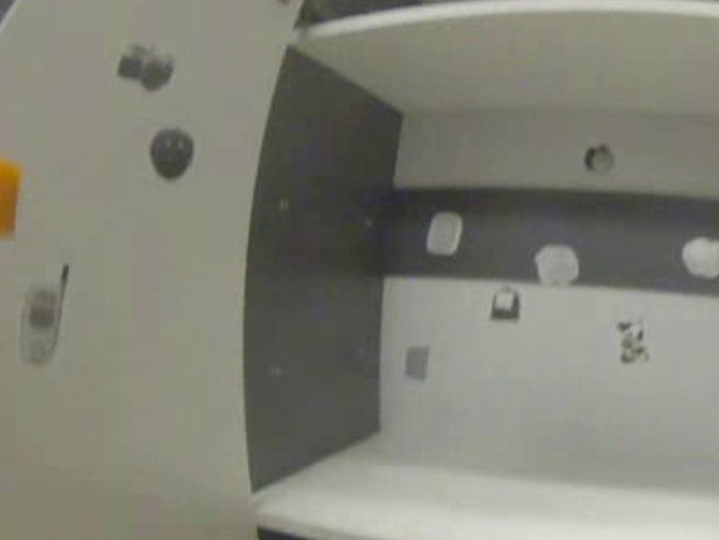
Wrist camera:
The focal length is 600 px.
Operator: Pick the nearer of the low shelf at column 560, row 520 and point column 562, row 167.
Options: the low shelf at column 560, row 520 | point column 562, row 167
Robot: the low shelf at column 560, row 520
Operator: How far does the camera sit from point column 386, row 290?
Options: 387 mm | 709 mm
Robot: 709 mm
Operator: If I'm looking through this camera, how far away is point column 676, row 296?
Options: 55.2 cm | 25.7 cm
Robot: 55.2 cm
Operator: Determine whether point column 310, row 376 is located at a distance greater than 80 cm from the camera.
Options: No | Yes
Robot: No
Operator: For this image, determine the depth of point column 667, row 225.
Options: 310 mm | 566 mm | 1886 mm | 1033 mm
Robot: 566 mm
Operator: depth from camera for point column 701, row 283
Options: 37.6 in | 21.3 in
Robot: 21.3 in
